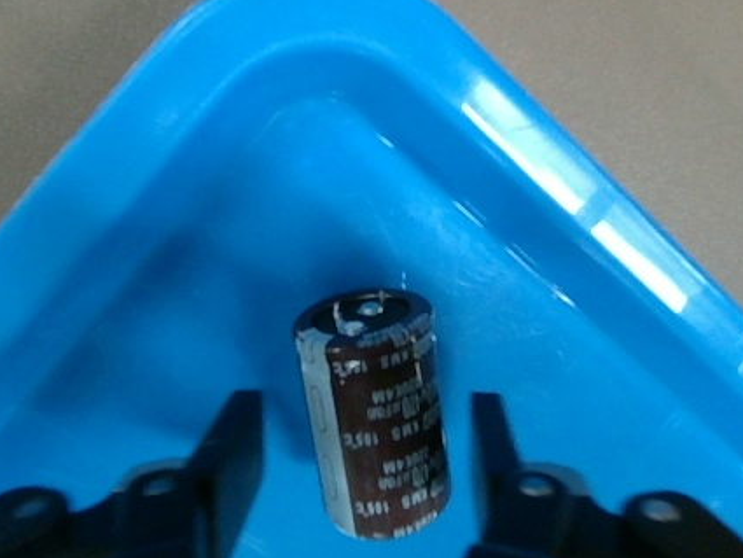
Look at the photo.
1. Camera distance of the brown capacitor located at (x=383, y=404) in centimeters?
It's roughly 14 cm from the lens.
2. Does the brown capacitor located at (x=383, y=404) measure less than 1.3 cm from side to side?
no
